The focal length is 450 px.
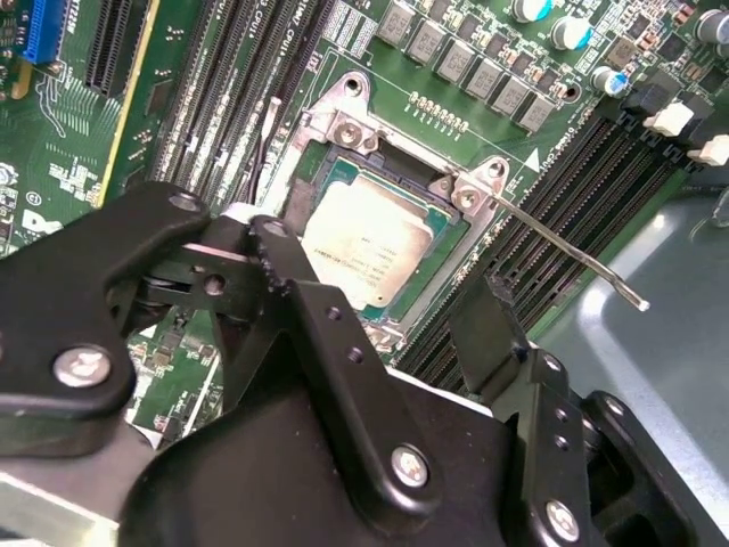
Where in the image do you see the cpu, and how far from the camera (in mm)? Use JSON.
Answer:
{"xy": [365, 238], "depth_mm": 160}

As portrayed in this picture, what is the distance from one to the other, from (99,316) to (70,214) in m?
0.123

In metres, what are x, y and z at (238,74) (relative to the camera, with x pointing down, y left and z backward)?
(-0.060, 0.038, -0.138)

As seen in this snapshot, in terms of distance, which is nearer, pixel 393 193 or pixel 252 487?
pixel 252 487

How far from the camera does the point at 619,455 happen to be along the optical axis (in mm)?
97

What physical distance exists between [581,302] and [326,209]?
0.364ft

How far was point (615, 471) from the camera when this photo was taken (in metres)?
0.098

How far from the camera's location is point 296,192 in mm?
158

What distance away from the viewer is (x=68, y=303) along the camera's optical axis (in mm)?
63

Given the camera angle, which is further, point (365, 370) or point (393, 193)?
point (393, 193)

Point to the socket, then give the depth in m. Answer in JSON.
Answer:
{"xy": [447, 242], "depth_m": 0.170}

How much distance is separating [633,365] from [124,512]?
0.520 feet

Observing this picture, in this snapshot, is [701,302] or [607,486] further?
[701,302]

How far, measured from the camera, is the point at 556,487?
2.86 inches

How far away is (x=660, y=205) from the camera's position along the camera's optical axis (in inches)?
6.48

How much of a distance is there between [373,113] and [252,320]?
8.1cm

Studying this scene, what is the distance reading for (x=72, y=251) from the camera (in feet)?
0.237

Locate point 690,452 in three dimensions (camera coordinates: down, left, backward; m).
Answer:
(0.051, -0.092, -0.126)

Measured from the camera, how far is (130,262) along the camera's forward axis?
7.7 centimetres
